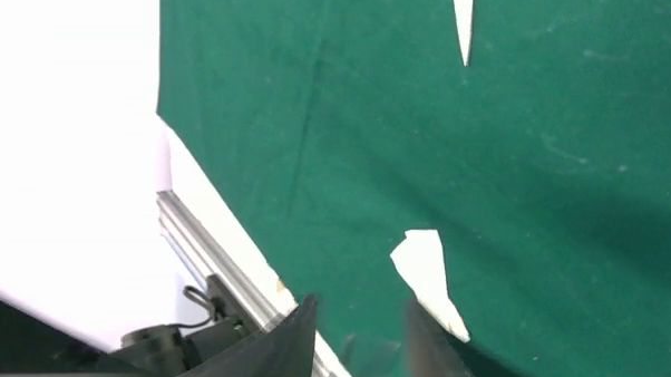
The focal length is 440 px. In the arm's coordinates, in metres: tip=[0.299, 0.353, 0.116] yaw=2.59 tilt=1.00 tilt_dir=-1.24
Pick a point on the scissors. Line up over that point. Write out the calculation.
Scissors: at (464, 25)
Going straight down, the gripper lands at: (520, 249)
Gap right in the picture ≈ -0.038 m
Gap up in the picture ≈ 0.101 m
Picture right, in the arm's axes = (cos(yaw), sin(yaw)) = (cos(2.59), sin(2.59)) = (-0.852, 0.524)
Picture up, in the arm's axes = (-sin(yaw), cos(yaw)) = (-0.524, -0.852)
Move = gap right × picture right + gap up × picture up = -0.038 × (-0.852, 0.524) + 0.101 × (-0.524, -0.852) = (-0.021, -0.106) m
New position = tip + move = (0.299, 0.353) + (-0.021, -0.106) = (0.278, 0.247) m
Distance to move = √((-0.021)² + (-0.106)²) = 0.108 m
Lined up before moving (within 0.02 m)? 0.108 ≥ 0.02, so no
